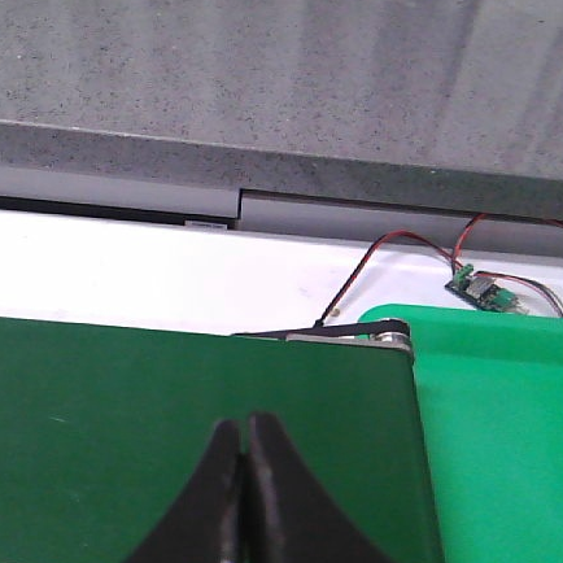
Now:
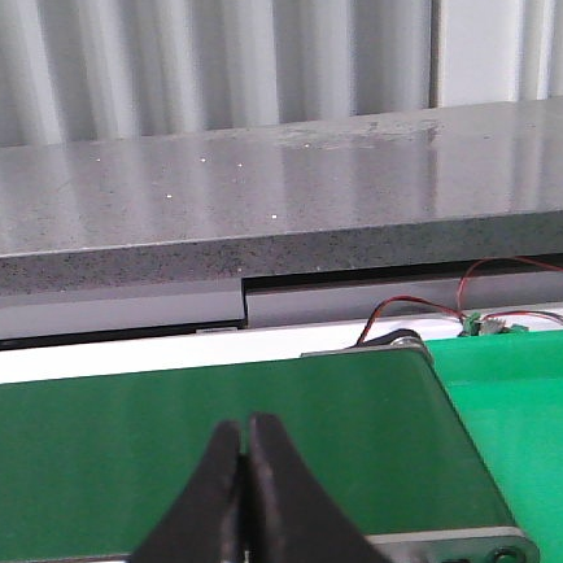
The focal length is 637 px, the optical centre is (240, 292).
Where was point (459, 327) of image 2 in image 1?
[449, 274]
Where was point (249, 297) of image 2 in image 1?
[245, 200]
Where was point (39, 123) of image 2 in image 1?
out of view
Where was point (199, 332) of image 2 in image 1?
[188, 225]
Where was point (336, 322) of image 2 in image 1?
[332, 240]
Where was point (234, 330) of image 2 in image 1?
[224, 228]
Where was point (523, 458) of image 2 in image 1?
[471, 455]
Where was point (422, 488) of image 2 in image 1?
[375, 538]
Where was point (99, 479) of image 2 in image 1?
[78, 470]
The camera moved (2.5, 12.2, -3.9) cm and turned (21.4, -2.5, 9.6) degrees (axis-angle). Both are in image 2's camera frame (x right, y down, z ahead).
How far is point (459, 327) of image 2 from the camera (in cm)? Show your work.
In image 1: (449, 274)
Lens distortion: small
Corrected for the turn = (449, 274) rotated by (-21.4, 2.5, -9.6) degrees = (507, 481)
Shift in y = 481 − 327 = 154 px
Pixels from centre = 481 − 292 = 189 px
Depth = (focal length × move down − pixels from centre × move ahead) ÷ shift = (637 × 12.2 − 189 × (-3.9)) ÷ 154 = (7771.4 − (-737.1)) ÷ 154 = 8508.5 ÷ 154 = 55.2 cm
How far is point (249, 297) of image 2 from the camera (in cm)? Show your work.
In image 1: (245, 200)
Lens distortion: small
Corrected for the turn = (245, 200) rotated by (-21.4, 2.5, -9.6) degrees = (278, 438)
Shift in y = 438 − 297 = 141 px
Pixels from centre = 438 − 292 = 146 px
Depth = (focal length × move down − pixels from centre × move ahead) ÷ shift = (637 × 12.2 − 146 × (-3.9)) ÷ 141 = (7771.4 − (-569.4)) ÷ 141 = 8340.8 ÷ 141 = 59.2 cm
